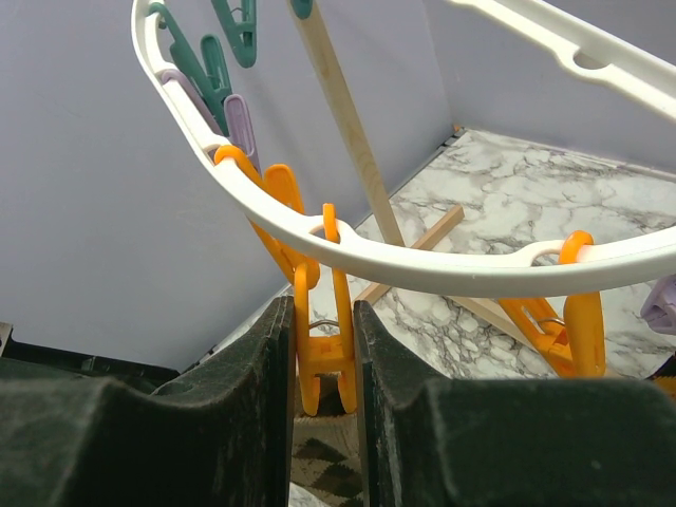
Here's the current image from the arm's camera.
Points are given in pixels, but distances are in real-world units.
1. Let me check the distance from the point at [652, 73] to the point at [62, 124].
They're about 22.3 inches apart.
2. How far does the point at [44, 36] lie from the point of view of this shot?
The camera is 17.5 inches from the point at [44, 36].
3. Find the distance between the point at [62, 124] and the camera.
It's about 19.1 inches away.
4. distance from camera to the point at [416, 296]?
Looks like 24.2 inches.
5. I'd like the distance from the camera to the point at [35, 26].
17.2 inches, roughly.
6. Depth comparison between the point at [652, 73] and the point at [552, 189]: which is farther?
I think the point at [552, 189].
